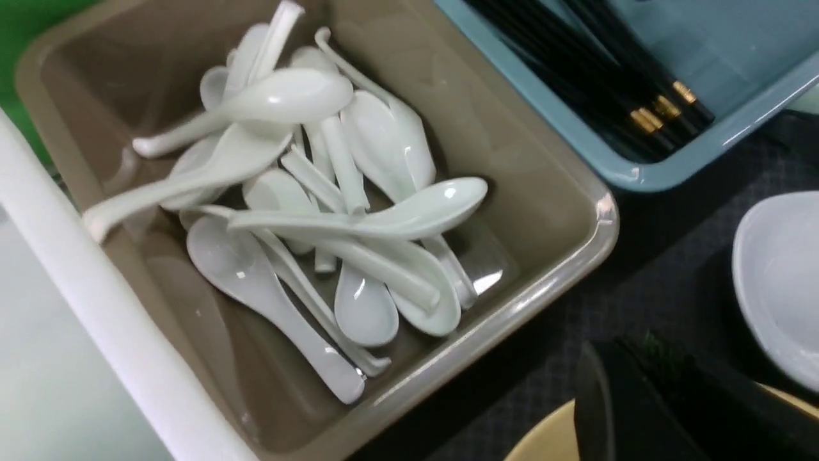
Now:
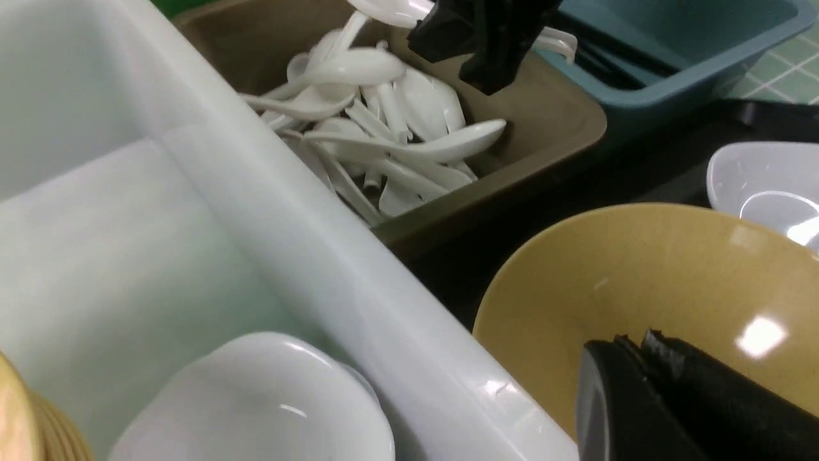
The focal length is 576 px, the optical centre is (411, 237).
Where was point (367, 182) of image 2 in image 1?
[318, 266]
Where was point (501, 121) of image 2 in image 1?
[481, 183]
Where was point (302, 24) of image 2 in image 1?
[214, 31]
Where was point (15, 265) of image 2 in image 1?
out of view
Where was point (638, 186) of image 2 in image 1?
[647, 250]
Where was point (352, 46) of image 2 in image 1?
[282, 57]
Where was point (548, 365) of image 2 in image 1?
out of view
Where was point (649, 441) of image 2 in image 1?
on the gripper
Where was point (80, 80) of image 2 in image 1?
out of view
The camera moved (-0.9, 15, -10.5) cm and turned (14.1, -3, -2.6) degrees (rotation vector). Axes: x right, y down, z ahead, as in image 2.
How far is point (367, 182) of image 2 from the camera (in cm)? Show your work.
Same point in image 1: (318, 266)
Lens distortion: small
Without the rotation = (318, 266) rotated by (-14.1, 3, 2.6) degrees = (341, 408)
Shift in y = 408 - 182 = 226 px
Pixels from centre = 408 - 237 = 171 px
Depth = (focal length × move down - pixels from centre × move ahead) / shift = (576 × 15 - 171 × (-10.5)) / 226 = (8640 - (-1795.5)) / 226 = 10435.5 / 226 = 46.2 cm
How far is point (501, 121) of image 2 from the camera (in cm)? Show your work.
Same point in image 1: (481, 183)
Lens distortion: small
Without the rotation = (481, 183) rotated by (-14.1, 3, 2.6) degrees = (512, 330)
Shift in y = 330 - 121 = 209 px
Pixels from centre = 330 - 237 = 93 px
Depth = (focal length × move down - pixels from centre × move ahead) / shift = (576 × 15 - 93 × (-10.5)) / 209 = (8640 - (-976.5)) / 209 = 9616.5 / 209 = 46.0 cm
